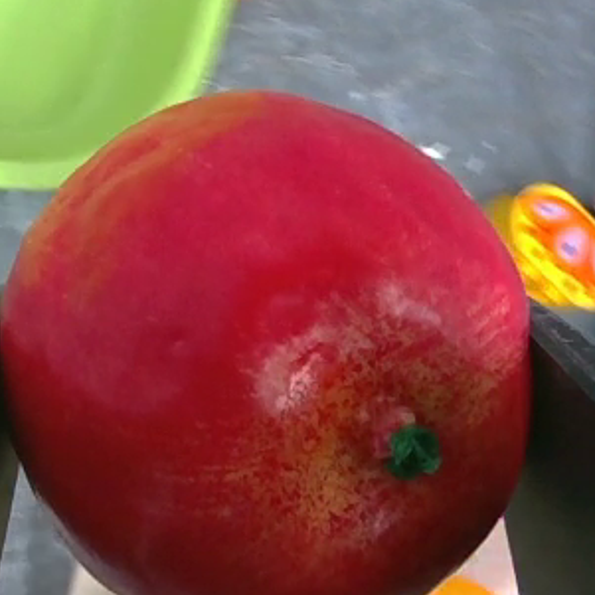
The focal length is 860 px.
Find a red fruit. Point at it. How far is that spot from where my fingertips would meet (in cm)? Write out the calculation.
Where the fingertips would meet: pixel (259, 305), depth ≈ 14.9 cm
Red fruit: pixel (265, 315), depth ≈ 9.5 cm
Forward = object depth − fingertip depth = 9.5 − 14.9 = -5.4 cm
Right of the fingertips ≈ 0.1 cm
Down from the fingertips ≈ -0.5 cm
Total distance = √(forward² + right² + down²) = √((-5.4)² + 0.1² + (-0.5)²) = 5.4 cm
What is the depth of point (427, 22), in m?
0.421
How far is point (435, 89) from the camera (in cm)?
41.5
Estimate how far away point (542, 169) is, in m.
0.427
